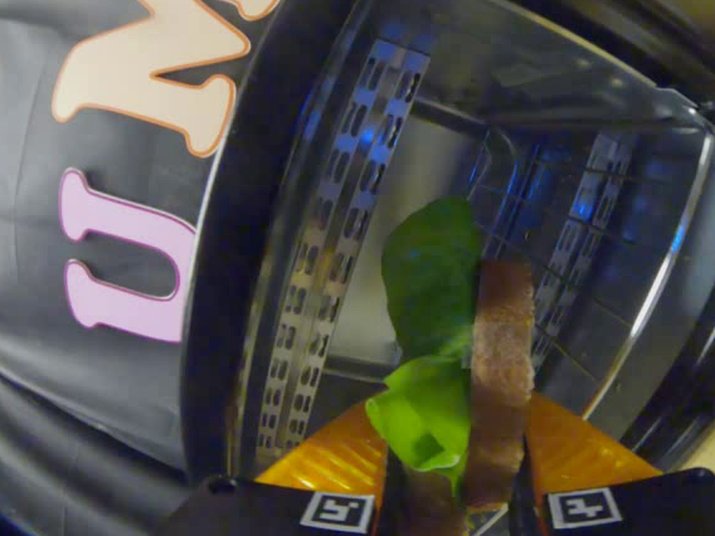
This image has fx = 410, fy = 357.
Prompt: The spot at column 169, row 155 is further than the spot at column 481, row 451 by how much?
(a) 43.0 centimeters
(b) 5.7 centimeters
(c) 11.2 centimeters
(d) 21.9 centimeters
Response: (a) 43.0 centimeters

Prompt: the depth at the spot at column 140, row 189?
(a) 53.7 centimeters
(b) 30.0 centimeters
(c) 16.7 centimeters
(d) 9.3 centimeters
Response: (a) 53.7 centimeters

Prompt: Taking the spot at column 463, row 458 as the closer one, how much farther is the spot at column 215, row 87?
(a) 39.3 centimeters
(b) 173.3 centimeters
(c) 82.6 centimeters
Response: (a) 39.3 centimeters

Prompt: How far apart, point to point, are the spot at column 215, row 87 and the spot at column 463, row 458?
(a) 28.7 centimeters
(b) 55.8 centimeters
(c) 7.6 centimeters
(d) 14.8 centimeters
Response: (b) 55.8 centimeters

